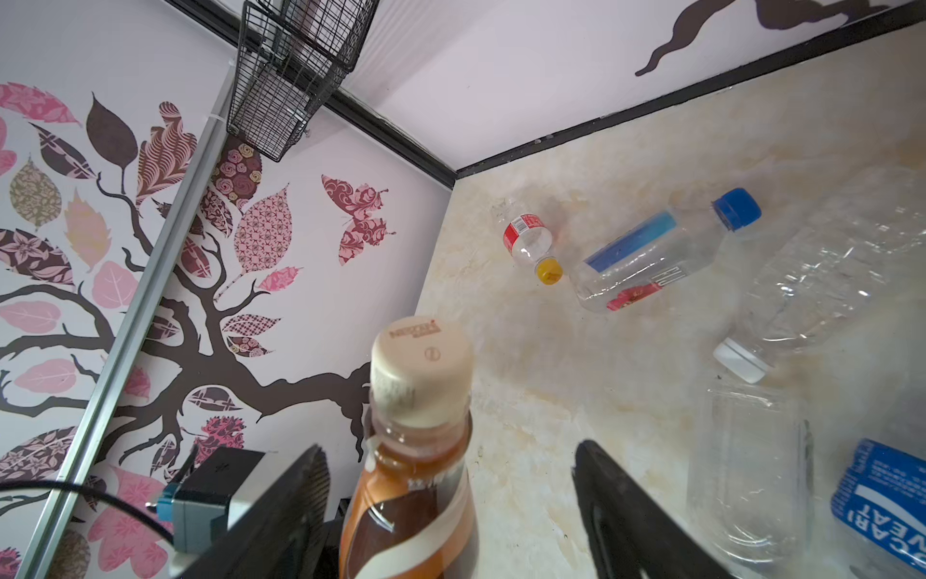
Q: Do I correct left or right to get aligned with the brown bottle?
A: left
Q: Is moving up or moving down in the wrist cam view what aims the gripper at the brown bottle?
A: down
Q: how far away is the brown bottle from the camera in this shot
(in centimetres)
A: 11.0 centimetres
